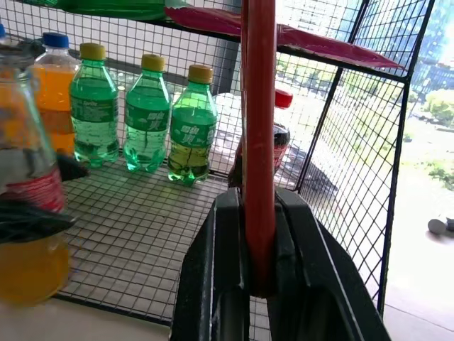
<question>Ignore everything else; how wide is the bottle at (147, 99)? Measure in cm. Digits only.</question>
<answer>5.4</answer>
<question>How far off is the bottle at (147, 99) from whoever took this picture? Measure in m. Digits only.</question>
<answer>0.347</answer>
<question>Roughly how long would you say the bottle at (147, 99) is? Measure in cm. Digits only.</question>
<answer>14.8</answer>
